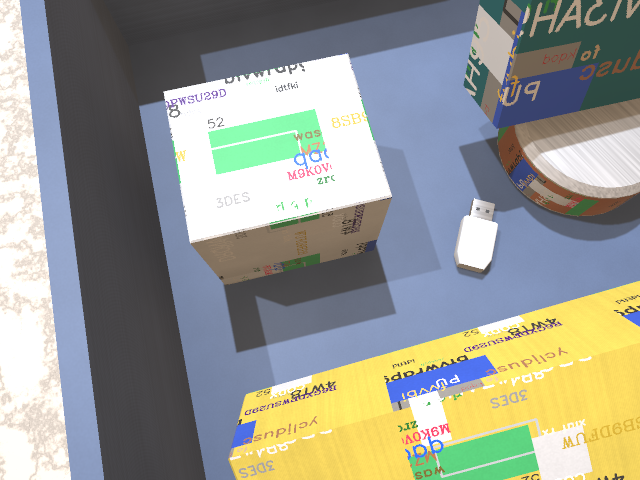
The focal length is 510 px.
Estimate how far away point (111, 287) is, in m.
0.185
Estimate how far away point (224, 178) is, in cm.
21.0
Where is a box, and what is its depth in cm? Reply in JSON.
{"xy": [278, 168], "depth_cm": 21.1}
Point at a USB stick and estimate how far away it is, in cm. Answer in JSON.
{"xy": [476, 237], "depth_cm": 27.5}
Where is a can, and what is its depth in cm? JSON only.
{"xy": [576, 158], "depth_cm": 26.1}
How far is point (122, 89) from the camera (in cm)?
27.9
